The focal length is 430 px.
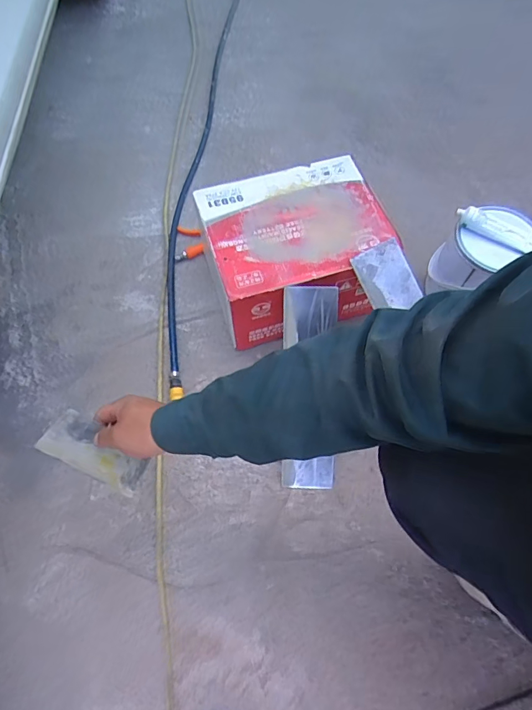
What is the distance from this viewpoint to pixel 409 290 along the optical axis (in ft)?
2.366

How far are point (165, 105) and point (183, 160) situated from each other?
0.817 ft

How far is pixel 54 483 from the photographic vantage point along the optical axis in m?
0.744

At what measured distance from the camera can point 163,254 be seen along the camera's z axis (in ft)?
3.098

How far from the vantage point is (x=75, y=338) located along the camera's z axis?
0.858 meters

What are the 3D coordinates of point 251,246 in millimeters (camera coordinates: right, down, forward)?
(-25, -185, 731)

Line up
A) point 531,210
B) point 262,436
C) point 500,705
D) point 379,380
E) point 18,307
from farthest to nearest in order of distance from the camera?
point 531,210, point 18,307, point 500,705, point 262,436, point 379,380

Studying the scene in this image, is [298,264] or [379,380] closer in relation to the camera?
[379,380]

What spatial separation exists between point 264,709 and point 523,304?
0.655m

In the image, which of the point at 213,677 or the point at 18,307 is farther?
the point at 18,307

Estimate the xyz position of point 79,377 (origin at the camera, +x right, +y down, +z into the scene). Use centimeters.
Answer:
(-35.8, 4.3, 82.2)

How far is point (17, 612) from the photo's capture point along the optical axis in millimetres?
656

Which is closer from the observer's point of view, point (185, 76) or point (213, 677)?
point (213, 677)

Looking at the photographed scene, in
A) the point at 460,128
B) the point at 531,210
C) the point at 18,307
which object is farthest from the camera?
the point at 460,128

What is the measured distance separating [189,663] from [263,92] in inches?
50.69

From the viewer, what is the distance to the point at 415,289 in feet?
2.364

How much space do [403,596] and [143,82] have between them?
1.385m

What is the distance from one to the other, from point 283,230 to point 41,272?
1.802 ft

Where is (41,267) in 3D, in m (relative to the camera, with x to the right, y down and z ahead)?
(-0.490, -0.192, 0.935)

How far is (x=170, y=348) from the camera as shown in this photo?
82.6cm

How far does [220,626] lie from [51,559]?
11.40 inches

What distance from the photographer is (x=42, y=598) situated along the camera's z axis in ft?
2.179

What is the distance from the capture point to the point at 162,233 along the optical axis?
97.2 cm
